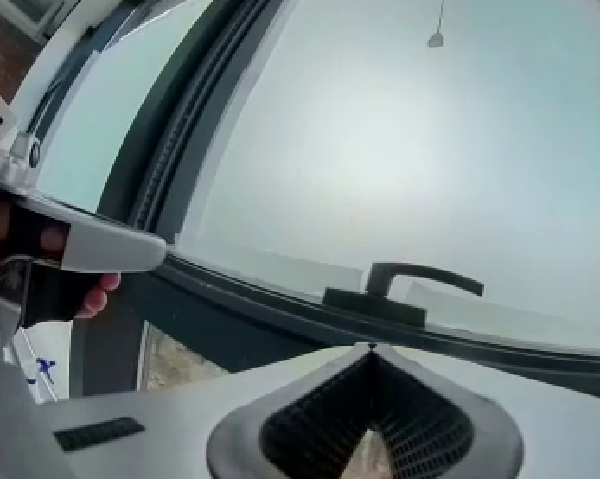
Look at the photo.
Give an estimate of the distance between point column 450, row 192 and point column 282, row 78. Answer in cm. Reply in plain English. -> The distance is about 38.3 cm.
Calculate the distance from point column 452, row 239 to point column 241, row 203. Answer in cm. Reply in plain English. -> Approximately 31.9 cm.
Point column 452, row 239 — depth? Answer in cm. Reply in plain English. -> The depth is 26.9 cm.
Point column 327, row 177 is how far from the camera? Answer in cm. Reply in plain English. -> The depth is 36.4 cm.
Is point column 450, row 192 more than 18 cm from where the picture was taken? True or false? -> True.
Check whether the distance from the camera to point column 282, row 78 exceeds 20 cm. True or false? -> True.
